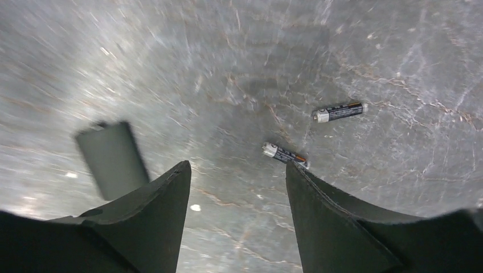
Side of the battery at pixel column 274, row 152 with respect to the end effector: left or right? right
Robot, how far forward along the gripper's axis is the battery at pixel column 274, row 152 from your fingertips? 32 millimeters
